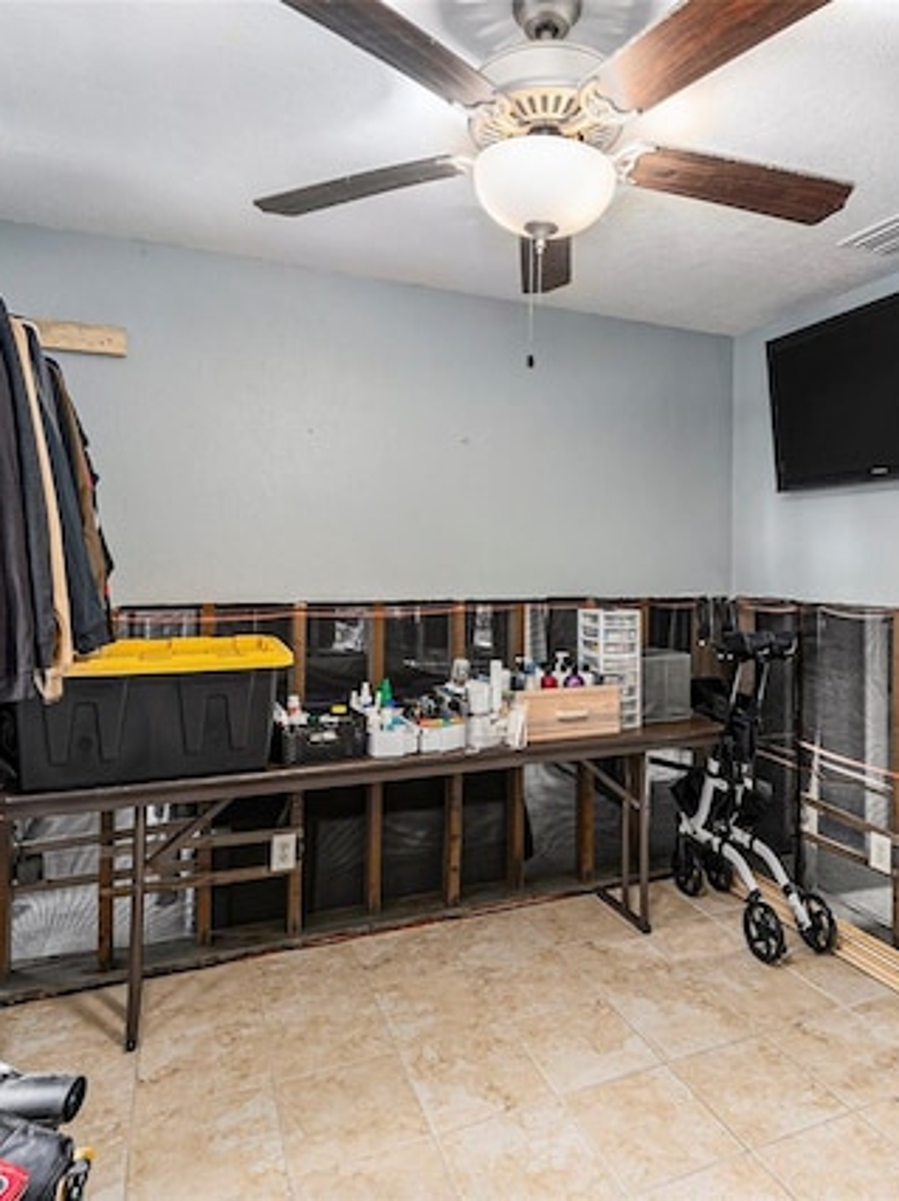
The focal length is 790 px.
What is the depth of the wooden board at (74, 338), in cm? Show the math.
Edges: (37, 333), (127, 343)
True size: about 32.5 cm
Apparent size = sqrt((127 - 37)^2 + (343 - 333)^2) = 91 px
Depth = focal length * true size / apparent size = 790 * 32.5 / 91 = 282.1 cm
